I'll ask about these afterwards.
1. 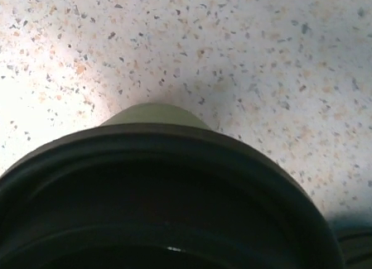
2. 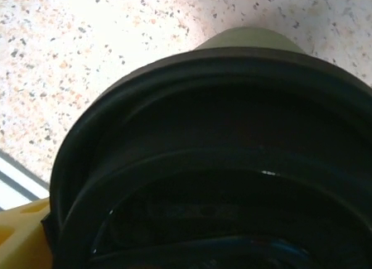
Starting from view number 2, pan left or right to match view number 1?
Right
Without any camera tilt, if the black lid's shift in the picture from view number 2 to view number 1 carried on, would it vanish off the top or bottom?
Bottom
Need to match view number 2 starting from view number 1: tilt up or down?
Down
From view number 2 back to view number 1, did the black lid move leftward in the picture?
Yes
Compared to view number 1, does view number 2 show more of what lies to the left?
Yes
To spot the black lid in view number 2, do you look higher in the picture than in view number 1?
Yes
